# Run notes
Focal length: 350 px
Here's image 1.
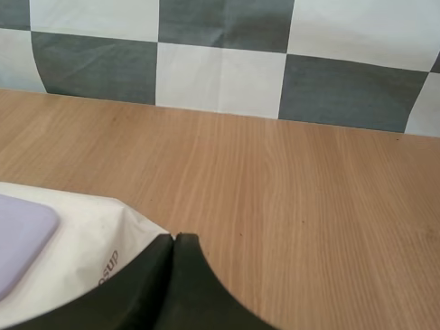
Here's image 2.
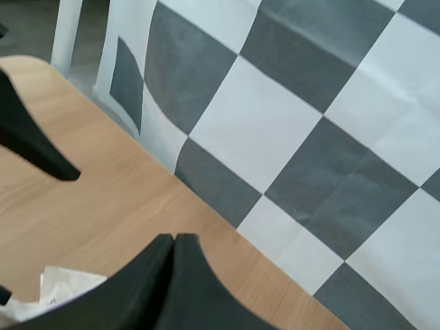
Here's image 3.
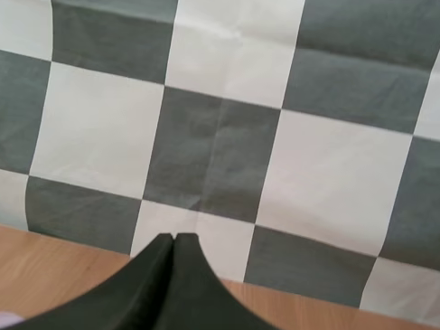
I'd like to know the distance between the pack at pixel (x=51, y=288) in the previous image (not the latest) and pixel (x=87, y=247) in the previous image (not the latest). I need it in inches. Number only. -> 3.3
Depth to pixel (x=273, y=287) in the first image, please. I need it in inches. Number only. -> 9.7
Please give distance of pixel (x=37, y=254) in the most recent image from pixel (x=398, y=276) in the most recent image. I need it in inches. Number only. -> 17.9
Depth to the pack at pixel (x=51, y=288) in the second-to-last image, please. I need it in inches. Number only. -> 14.6
